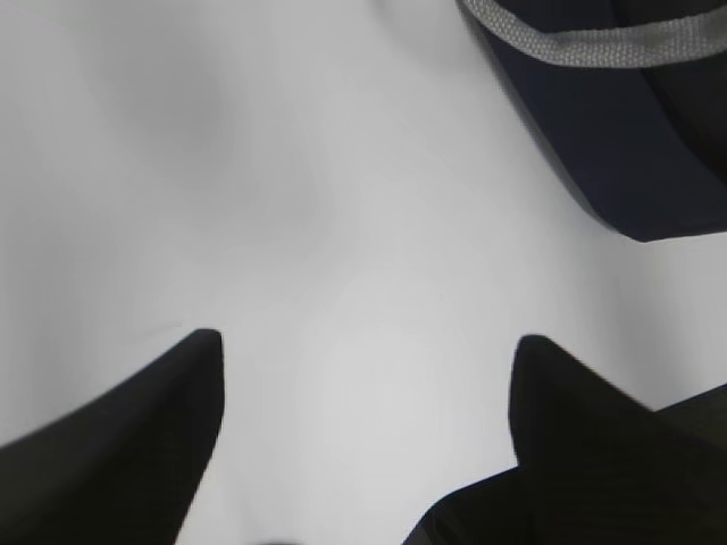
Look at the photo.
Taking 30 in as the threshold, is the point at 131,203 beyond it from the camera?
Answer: no
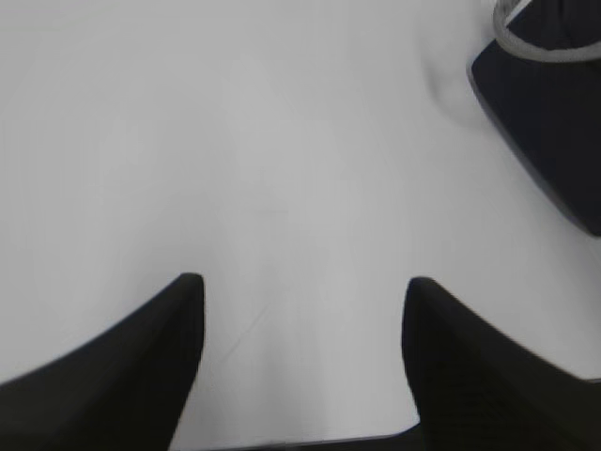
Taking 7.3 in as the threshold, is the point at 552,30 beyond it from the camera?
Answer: yes
